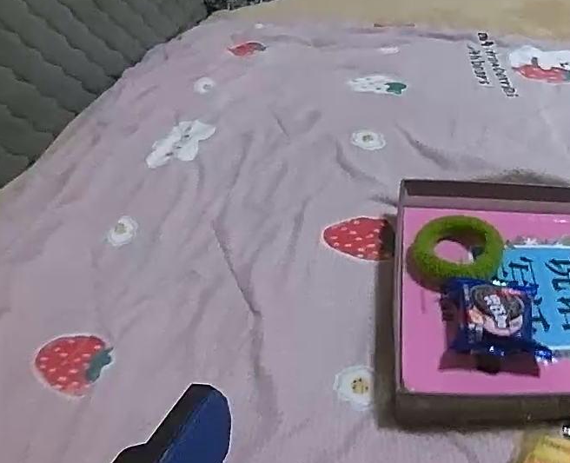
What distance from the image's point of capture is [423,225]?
1.516ft

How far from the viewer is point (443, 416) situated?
31.5 cm

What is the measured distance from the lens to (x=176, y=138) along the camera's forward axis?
604 millimetres

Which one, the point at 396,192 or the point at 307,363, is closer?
the point at 307,363

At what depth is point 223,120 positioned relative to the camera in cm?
63.3

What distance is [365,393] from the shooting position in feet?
1.121

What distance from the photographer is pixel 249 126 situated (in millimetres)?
617

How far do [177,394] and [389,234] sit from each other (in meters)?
0.230

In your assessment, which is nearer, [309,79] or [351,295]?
[351,295]

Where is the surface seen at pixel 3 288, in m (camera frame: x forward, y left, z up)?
(0.432, 0.256, -0.047)

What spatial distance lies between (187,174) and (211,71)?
0.826 feet

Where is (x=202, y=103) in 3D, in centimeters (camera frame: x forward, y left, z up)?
(66.8, 10.9, 15.9)

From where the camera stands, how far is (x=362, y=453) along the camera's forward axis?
306 mm

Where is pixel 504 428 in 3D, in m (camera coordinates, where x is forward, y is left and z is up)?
(0.305, -0.135, -0.128)

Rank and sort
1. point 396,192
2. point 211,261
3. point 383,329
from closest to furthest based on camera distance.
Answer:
1. point 383,329
2. point 211,261
3. point 396,192

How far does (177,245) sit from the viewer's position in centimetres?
46.8

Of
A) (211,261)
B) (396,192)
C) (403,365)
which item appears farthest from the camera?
(396,192)

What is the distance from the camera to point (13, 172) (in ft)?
2.087

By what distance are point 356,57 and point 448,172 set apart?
0.324 metres

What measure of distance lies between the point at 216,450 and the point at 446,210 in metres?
0.405

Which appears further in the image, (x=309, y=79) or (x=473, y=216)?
(x=309, y=79)

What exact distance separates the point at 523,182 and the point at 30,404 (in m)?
0.478

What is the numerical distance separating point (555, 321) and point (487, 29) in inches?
29.14
